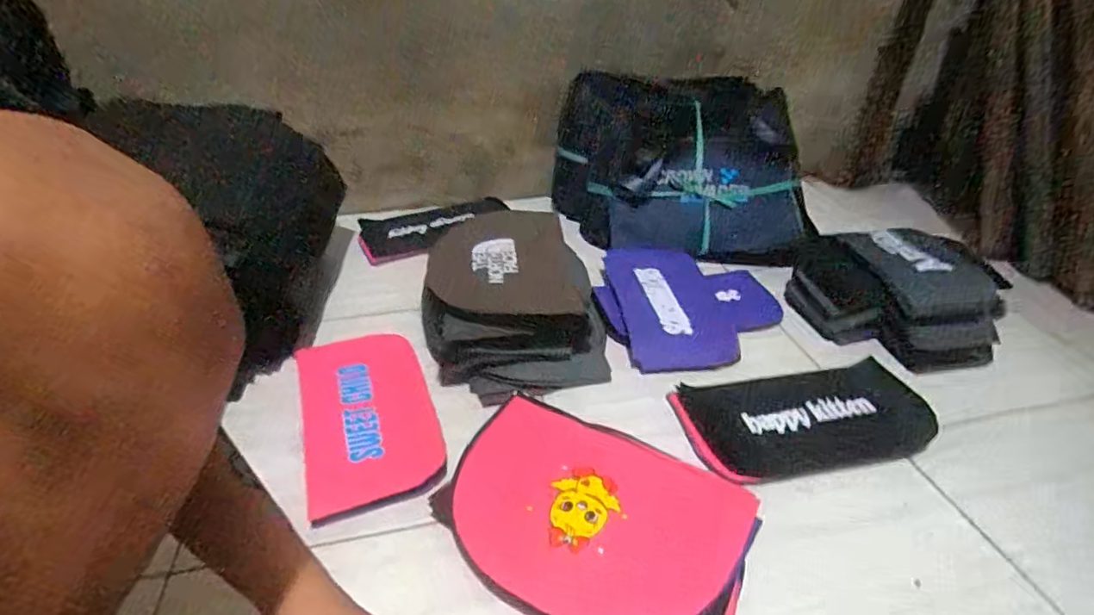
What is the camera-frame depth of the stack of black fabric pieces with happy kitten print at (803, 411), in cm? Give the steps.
Opposite edges: (688, 438), (929, 404)
Real span across the line of sight ~ 30.3 cm
Span in the image = sqrt((929 - 688)**2 + (438 - 404)**2) = 243 px
Focal length ~ 560 px
Depth = focal length * real span / span in the image = 560 * 30.3 / 243 = 69.8 cm
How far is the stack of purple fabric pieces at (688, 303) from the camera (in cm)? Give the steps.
Opposite edges: (603, 311), (783, 311)
Real span across the line of sight ~ 28.8 cm
Span in the image = 783 - 603 = 180 px
Depth = focal length * real span / span in the image = 560 * 28.8 / 180 = 89.6 cm
